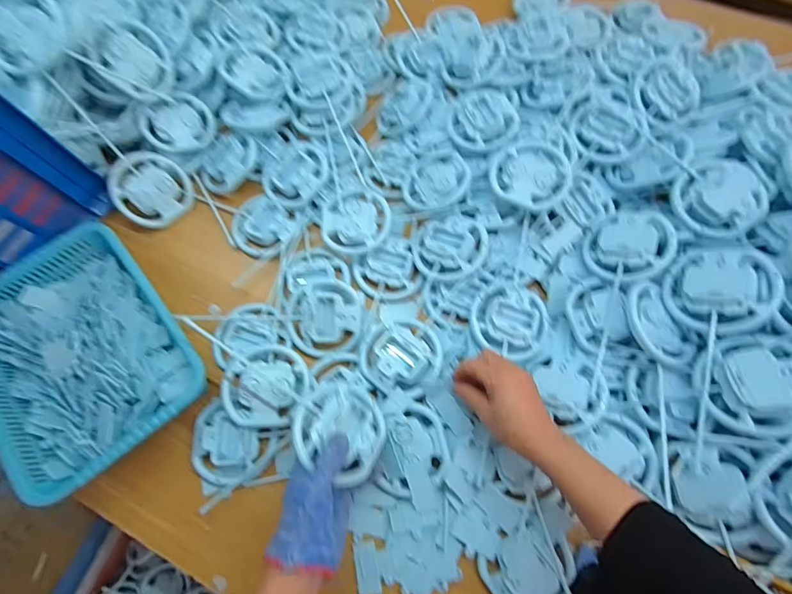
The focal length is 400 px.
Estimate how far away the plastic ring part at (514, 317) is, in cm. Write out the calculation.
Edges: (469, 322), (549, 322)
Real span ≈ 10.2 cm
Span in the image = 549 − 469 = 80 px
Distance = focal length × real span / span in the image = 400 × 10.2 / 80 = 51.0 cm
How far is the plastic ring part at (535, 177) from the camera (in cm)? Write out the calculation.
Edges: (488, 177), (573, 177)
Real span ≈ 11.4 cm
Span in the image = 573 − 488 = 85 px
Distance = focal length × real span / span in the image = 400 × 11.4 / 85 = 53.6 cm
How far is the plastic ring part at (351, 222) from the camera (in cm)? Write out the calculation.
Edges: (320, 222), (391, 222)
Real span ≈ 10.1 cm
Span in the image = 391 − 320 = 71 px
Distance = focal length × real span / span in the image = 400 × 10.1 / 71 = 56.9 cm
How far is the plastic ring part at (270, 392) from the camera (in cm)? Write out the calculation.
Edges: (221, 386), (309, 386)
Real span ≈ 10.8 cm
Span in the image = 309 − 221 = 88 px
Distance = focal length × real span / span in the image = 400 × 10.8 / 88 = 49.1 cm
